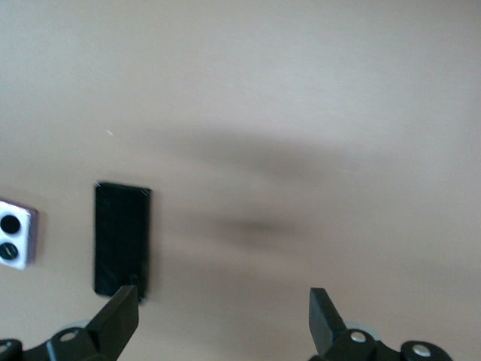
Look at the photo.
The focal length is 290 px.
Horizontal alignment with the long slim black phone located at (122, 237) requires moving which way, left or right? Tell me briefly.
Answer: Hmm, left.
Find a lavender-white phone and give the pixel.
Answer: (15, 235)
